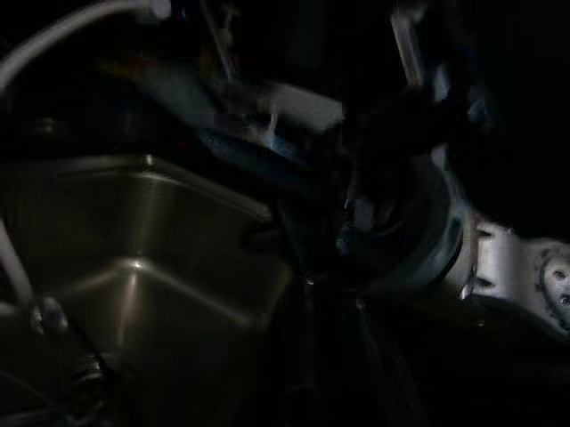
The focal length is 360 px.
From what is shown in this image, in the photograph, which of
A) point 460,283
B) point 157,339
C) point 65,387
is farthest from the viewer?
point 157,339

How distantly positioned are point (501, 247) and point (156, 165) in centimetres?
58.3

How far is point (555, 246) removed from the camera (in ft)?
0.624

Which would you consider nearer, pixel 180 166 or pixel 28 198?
pixel 28 198

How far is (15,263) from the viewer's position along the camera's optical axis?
295 millimetres

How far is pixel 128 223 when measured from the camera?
601mm

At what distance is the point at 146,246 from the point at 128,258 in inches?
1.38

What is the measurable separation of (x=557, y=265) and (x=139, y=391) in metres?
0.474

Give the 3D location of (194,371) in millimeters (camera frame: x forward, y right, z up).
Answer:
(509, -135, -230)

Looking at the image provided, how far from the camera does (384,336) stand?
0.245ft

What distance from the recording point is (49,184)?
465 millimetres

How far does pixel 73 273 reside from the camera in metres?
0.548

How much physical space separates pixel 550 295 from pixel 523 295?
19 millimetres

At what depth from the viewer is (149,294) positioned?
0.602m

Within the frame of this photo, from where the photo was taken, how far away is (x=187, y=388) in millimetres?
482

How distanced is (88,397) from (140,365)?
7.4cm

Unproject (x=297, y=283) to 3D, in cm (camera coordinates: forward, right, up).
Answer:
(9.5, 0.2, -1.9)

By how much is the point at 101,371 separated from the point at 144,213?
25.0cm

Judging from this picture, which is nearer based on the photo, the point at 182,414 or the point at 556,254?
the point at 556,254

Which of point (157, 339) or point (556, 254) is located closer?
point (556, 254)

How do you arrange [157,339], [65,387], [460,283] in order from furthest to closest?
[157,339]
[65,387]
[460,283]

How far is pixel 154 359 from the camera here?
1.666 ft

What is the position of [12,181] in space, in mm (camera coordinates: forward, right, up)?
(420, -326, 33)
